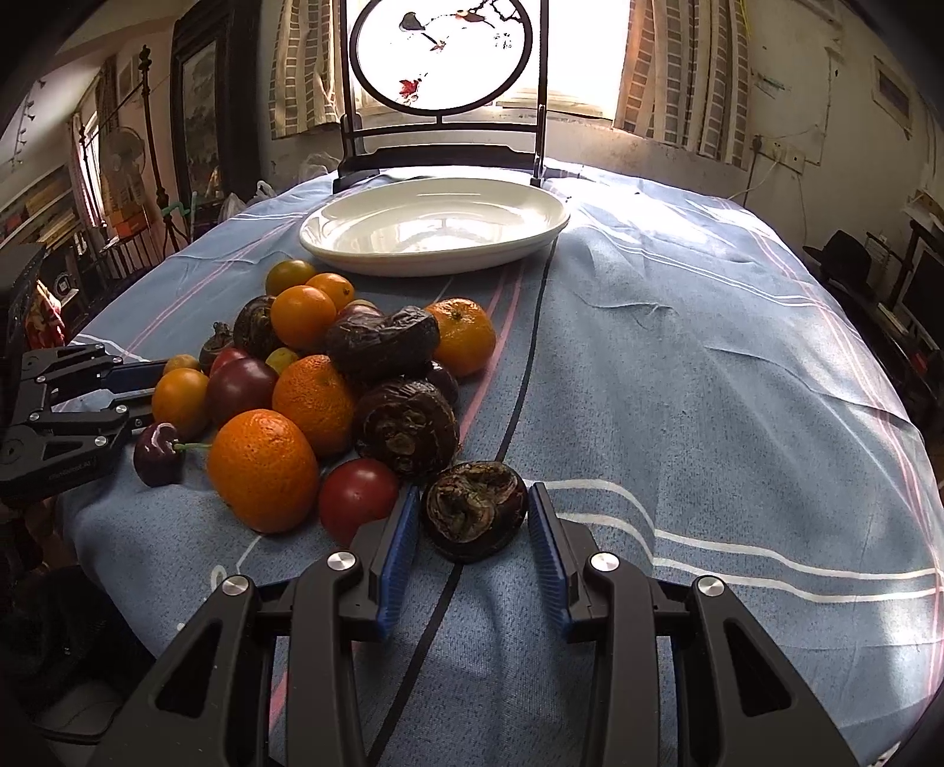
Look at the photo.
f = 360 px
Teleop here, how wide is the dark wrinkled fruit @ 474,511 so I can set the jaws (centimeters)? About 3.5 centimeters, judging by the image.
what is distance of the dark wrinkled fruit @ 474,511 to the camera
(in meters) It's roughly 0.108 meters from the lens.
